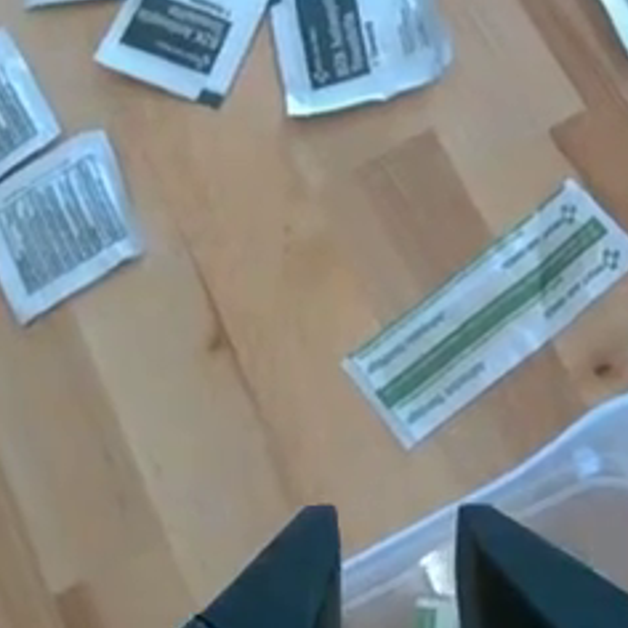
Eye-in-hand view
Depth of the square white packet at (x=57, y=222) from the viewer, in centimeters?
It's about 29.8 centimeters away.

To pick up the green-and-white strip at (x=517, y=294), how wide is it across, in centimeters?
Close to 3.2 centimeters.

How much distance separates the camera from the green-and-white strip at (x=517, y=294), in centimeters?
Its depth is about 26.1 centimeters.

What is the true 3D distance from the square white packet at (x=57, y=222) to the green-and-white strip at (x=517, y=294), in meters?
Best guess: 0.158 meters.

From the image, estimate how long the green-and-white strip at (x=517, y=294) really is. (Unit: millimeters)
Around 89 millimeters, longest side.

